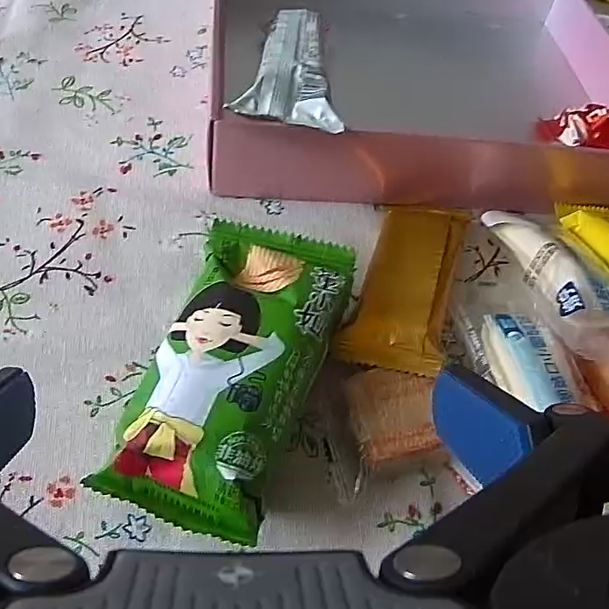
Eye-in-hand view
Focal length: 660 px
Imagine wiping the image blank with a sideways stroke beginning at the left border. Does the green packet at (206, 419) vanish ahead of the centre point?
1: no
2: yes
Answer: 2
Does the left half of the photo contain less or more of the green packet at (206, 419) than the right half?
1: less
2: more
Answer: 2
